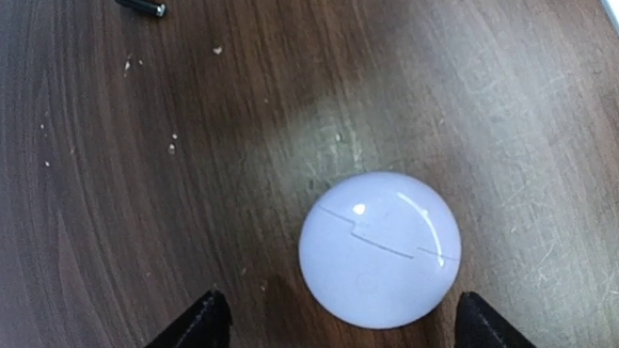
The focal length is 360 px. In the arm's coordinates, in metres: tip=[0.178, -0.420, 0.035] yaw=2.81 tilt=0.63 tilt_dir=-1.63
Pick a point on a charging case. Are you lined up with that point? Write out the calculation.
Charging case: pixel (380, 248)
Where the gripper would land if lowered straight down: (345, 307)
Offset right in the picture: about 0.010 m
Offset up in the picture: about 0.019 m
Picture right, in the arm's axes = (cos(yaw), sin(yaw)) = (cos(2.81), sin(2.81)) = (-0.946, 0.326)
Picture up, in the arm's axes = (-sin(yaw), cos(yaw)) = (-0.326, -0.946)
Move = offset right * picture right + offset up * picture up = 0.010 * (-0.946, 0.326) + 0.019 * (-0.326, -0.946) = (-0.016, -0.015) m
Target = tip + move = (0.178, -0.420) + (-0.016, -0.015) = (0.162, -0.435) m
Length of the move = sqrt((-0.016)^2 + (-0.015)^2) = 0.022 m
Lined up (within 0.02 m)? 0.022 >= 0.02, so no
